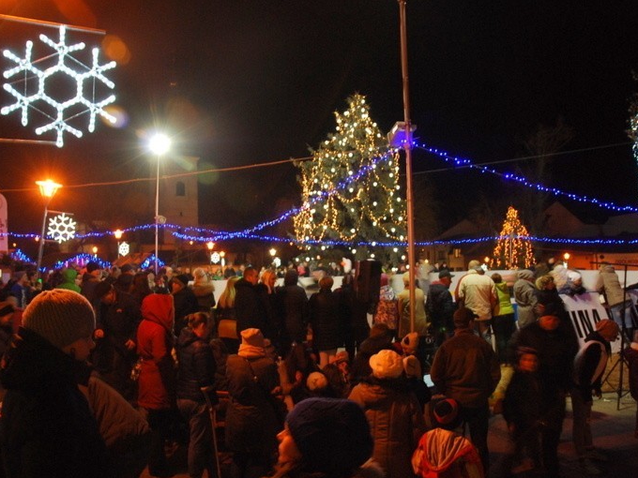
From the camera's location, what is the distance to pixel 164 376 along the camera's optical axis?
592 cm

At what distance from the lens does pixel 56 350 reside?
7.24 feet

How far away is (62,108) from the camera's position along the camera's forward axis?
29.6 ft

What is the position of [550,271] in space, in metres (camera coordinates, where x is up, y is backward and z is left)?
(-0.80, -14.18, -5.72)

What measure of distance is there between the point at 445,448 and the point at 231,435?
213cm

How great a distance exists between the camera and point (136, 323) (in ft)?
25.0

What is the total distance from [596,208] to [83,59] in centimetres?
5887

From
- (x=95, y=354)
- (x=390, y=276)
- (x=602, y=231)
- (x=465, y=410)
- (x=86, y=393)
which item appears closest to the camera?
(x=86, y=393)

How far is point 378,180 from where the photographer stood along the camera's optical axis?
93.1 feet

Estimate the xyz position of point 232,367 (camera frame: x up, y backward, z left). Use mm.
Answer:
(-1161, -5039, 782)

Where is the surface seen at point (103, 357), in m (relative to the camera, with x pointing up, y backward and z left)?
(-1.59, -7.42, 2.88)

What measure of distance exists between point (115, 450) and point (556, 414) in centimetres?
474

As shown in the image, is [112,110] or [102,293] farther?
[112,110]

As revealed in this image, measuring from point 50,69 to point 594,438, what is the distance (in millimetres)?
9541

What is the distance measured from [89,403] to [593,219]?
6186cm

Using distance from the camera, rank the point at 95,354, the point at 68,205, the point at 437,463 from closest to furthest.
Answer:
the point at 437,463
the point at 95,354
the point at 68,205

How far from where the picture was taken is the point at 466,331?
578 cm

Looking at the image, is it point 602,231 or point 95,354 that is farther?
point 602,231

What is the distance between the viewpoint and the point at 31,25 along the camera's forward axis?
370 inches

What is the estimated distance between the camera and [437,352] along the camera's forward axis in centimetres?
578

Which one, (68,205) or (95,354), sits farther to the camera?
(68,205)

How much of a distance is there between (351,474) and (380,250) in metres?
26.8

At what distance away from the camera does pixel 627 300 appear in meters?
13.1
